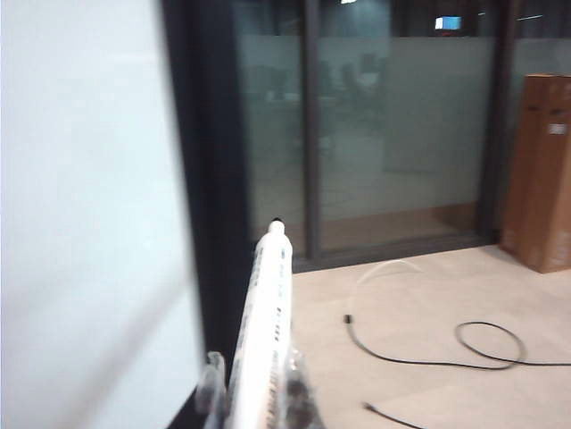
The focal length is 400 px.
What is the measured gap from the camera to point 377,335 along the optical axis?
1.61m

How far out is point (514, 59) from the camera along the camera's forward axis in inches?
78.86

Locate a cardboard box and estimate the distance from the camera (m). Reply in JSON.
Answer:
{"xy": [540, 171], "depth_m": 2.023}

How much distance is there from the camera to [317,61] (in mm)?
1792

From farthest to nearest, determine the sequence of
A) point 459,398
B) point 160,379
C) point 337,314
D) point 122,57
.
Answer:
point 337,314 → point 459,398 → point 160,379 → point 122,57

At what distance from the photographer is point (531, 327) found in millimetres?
1656

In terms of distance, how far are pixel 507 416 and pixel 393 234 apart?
1.12 m

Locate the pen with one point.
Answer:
[265, 332]

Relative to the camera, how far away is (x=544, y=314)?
1.74 meters

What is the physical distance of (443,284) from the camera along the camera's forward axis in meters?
2.01

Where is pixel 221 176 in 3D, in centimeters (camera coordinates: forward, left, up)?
(20.8, 3.5, 1.9)

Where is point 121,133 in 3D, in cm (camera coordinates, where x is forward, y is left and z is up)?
(20.2, 8.4, 3.9)

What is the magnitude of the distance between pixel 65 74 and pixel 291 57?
1719mm

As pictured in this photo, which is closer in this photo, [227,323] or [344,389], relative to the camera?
[227,323]

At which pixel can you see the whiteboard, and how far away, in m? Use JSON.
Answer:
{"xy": [81, 197], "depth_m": 0.206}

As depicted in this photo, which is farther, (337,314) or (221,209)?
(337,314)

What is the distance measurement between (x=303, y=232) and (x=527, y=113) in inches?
50.23

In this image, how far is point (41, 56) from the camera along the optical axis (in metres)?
0.18

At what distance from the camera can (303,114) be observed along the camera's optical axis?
73.97 inches

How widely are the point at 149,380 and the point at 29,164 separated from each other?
142 millimetres
